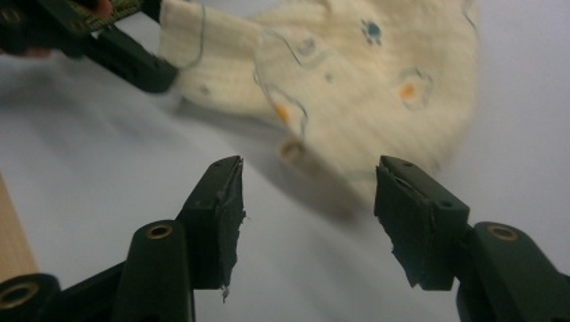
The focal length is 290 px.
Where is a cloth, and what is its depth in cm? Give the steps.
Pixel: (367, 87)
Opposite edges: (194, 101), (475, 101)
Size in pixels = 475 - 194 = 281 px
Real size ≈ 17.3 cm
Depth = focal length × real size / size in pixels = 290 × 17.3 / 281 = 17.9 cm
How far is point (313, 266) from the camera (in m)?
0.14
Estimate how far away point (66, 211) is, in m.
0.17
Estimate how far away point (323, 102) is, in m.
0.16
